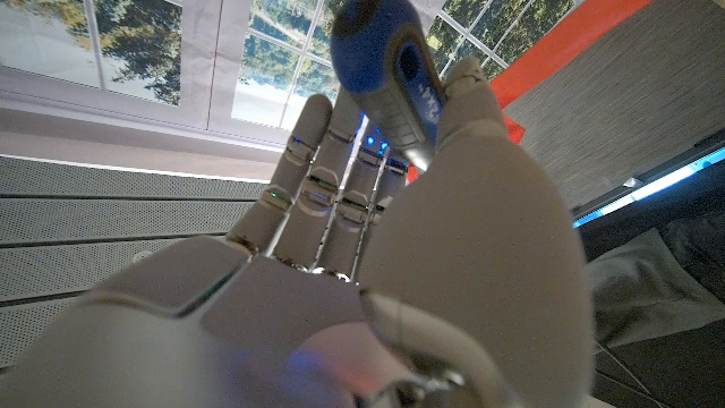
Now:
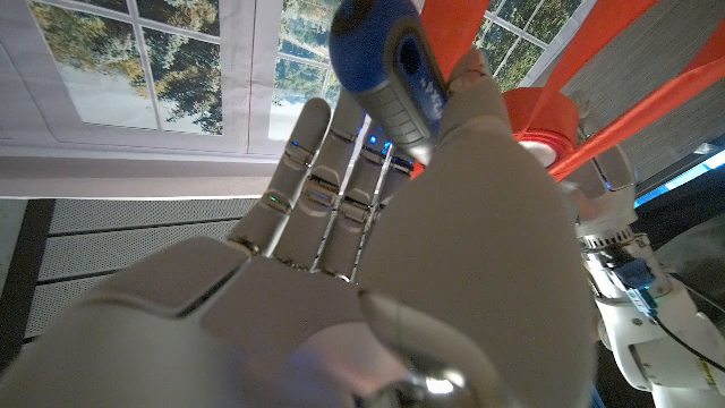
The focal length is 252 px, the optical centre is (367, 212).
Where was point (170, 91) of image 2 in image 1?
[119, 48]
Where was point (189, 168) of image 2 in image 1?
[137, 137]
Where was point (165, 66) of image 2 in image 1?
[115, 18]
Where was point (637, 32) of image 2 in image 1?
[589, 72]
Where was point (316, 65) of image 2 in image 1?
[289, 48]
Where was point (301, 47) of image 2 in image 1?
[274, 26]
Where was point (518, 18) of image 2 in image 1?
[488, 39]
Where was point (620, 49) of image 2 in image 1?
[575, 84]
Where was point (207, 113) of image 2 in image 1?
[163, 80]
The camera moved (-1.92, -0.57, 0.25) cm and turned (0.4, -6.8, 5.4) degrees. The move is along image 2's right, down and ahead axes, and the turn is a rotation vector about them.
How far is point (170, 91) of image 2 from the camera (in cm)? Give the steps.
Same point in image 1: (119, 48)
Lens distortion: small, but non-square pixels can throw off triangulation
Estimated depth ≈ 49.4 cm
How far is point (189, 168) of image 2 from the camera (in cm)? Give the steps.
Same point in image 1: (137, 137)
Lens distortion: small
Corrected for the turn = (137, 137) rotated by (-0.4, 6.8, -5.4) degrees = (182, 164)
Disparity in x = 182 - 189 = -7 px, too small to triangulate
Estimated depth ≈ 64.7 cm
